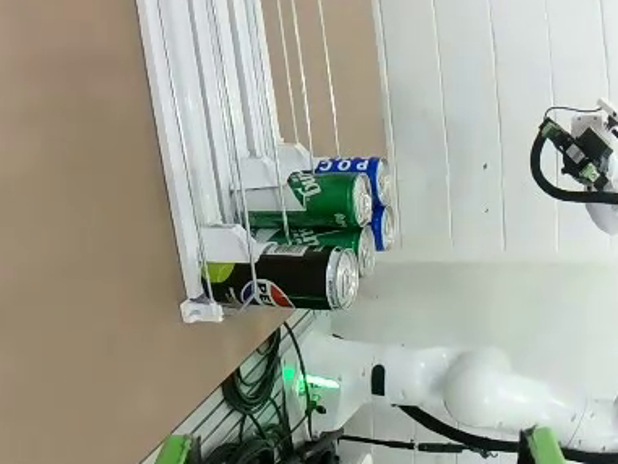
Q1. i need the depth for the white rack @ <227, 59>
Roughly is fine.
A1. About 58 centimetres from the camera.

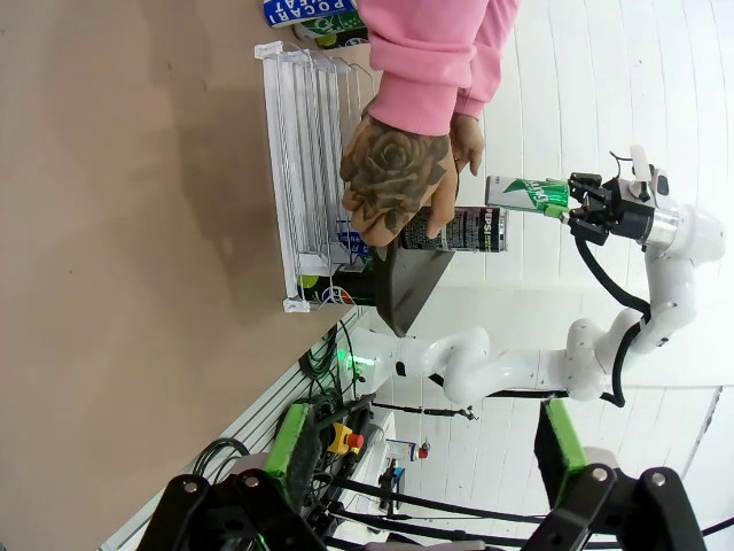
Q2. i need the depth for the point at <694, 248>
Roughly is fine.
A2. About 53 centimetres from the camera.

